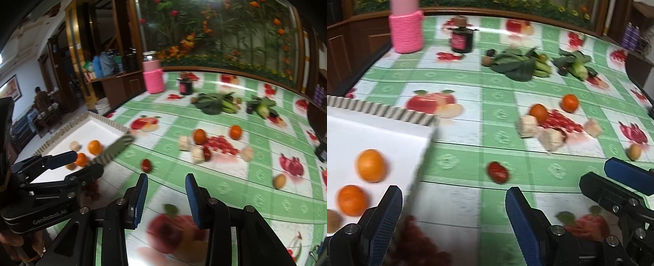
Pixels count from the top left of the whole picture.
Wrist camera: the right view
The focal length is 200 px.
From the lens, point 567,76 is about 0.461 m away.
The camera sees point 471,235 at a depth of 0.165 m.
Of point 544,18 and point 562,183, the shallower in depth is point 562,183.
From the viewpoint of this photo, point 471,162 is 0.229 m away.
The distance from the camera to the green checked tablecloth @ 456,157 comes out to 0.231 m.
